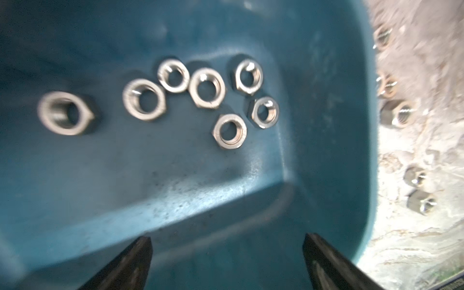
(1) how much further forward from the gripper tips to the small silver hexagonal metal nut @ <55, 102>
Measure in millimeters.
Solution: Around 33 millimeters to go.
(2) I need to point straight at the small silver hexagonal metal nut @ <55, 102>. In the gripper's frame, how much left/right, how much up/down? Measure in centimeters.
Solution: Move 10.0 centimeters to the left and 6.8 centimeters up.
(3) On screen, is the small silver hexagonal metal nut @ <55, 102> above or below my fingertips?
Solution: In the frame, the small silver hexagonal metal nut @ <55, 102> is above the fingertips.
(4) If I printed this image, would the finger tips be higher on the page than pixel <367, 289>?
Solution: Yes.
